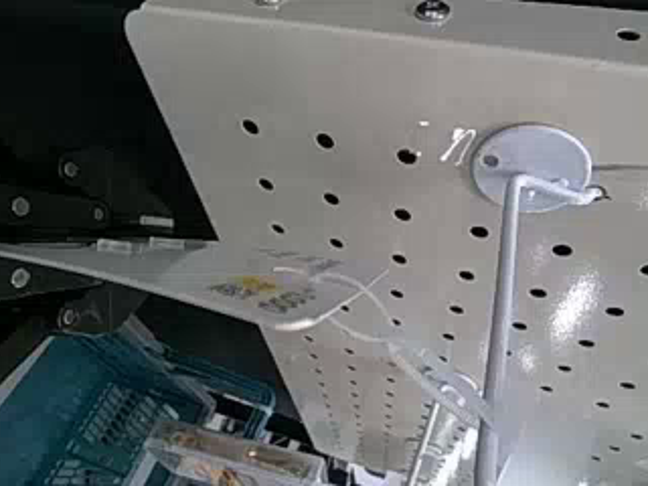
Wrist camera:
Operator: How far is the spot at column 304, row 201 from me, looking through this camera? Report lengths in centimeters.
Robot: About 18.4 centimeters.
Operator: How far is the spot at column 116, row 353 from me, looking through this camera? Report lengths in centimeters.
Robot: About 47.9 centimeters.
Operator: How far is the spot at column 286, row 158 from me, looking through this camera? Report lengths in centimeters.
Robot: About 16.8 centimeters.
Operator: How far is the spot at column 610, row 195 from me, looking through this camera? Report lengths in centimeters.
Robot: About 12.6 centimeters.
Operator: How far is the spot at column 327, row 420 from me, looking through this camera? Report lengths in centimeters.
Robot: About 44.6 centimeters.
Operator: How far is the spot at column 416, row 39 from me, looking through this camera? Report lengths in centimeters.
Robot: About 11.5 centimeters.
